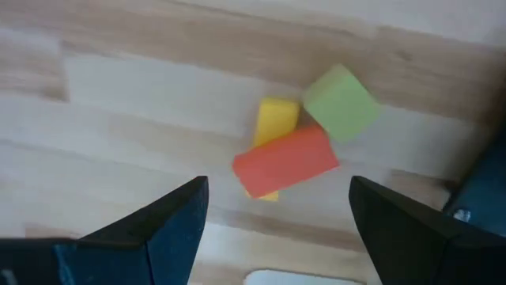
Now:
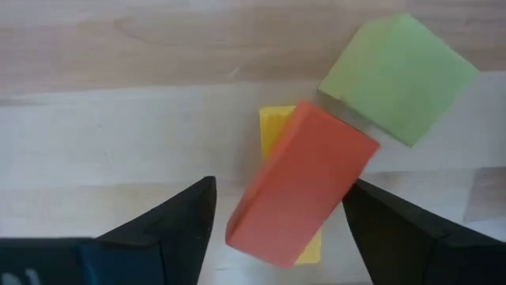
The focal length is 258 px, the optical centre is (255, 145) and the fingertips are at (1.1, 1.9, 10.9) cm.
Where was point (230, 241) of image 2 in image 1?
[234, 168]
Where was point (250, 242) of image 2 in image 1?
[246, 175]
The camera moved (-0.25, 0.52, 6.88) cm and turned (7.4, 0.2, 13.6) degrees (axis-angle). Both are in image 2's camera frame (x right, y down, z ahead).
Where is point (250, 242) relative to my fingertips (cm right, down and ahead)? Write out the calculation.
Match in image 1: (246, 175)
Lens distortion: small
With the camera's turn undone = (246, 175) rotated by (-7.4, -0.2, -13.6) degrees = (256, 211)
Shift in y = 211 - 242 = -31 px
Pixels from centre = 211 - 145 = 66 px
Depth = (focal length * move down - pixels from centre * move ahead) / shift = (258 * 0.52 - 66 * 6.88) / (-31) = (134.16 - 454.08) / (-31) = -319.92 / (-31) = 10.3 cm
Right of the camera = (x - centre x) * depth / focal length = (250 - 255) * 10.3 / 258 = -0.2 cm
Down from the camera = (y - centre y) * depth / focal length = (242 - 145) * 10.3 / 258 = 3.9 cm
Offset = (right, down, depth) - fingertips = (-0.2, 3.9, 10.3) - (1.1, 1.9, 10.9) = (-1.3, 2.0, -0.6) cm
Between the fingers? maybe
